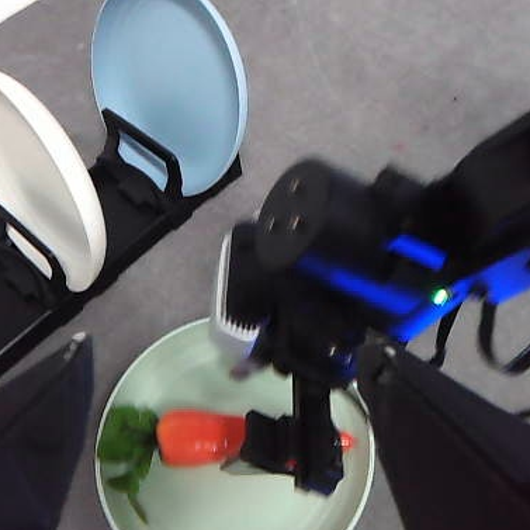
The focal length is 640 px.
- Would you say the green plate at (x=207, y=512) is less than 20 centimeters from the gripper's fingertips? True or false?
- False
